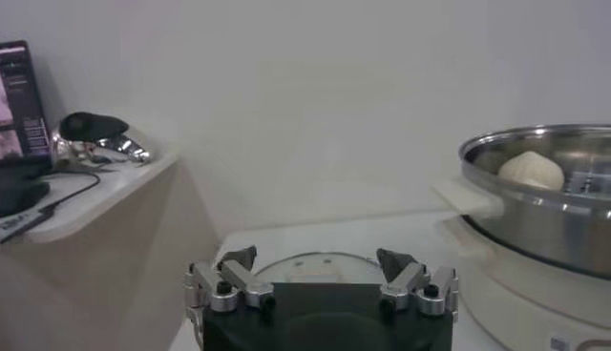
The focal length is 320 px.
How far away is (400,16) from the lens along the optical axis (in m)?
0.575

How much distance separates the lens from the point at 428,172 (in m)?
0.682

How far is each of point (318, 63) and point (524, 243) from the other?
18.28 inches

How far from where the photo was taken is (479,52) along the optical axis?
59.3 cm

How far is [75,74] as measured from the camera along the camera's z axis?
64.4 cm

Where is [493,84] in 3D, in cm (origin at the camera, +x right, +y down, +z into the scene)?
(36.6, -18.1, 61.3)

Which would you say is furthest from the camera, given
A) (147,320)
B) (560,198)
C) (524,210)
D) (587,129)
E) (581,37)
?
(147,320)

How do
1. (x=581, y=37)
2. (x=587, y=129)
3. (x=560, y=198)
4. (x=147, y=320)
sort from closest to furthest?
(x=560, y=198)
(x=587, y=129)
(x=581, y=37)
(x=147, y=320)

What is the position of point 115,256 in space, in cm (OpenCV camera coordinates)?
(-47.6, 19.7, 77.2)

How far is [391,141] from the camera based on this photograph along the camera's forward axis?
66.3 cm

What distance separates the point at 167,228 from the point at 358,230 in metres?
0.449

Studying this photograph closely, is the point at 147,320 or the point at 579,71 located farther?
the point at 147,320

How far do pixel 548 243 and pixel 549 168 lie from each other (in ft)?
0.568

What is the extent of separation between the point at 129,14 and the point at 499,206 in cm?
70.1

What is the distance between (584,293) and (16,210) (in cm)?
66.8

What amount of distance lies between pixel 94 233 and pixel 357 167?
64.5 cm

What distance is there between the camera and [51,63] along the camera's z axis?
638mm

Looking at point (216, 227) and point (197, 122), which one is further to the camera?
point (216, 227)

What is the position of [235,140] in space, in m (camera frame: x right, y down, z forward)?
(-0.154, -0.077, 0.675)

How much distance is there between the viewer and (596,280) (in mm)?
272

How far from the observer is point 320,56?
2.010 feet

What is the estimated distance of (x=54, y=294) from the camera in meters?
0.811

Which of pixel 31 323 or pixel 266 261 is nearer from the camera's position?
pixel 266 261
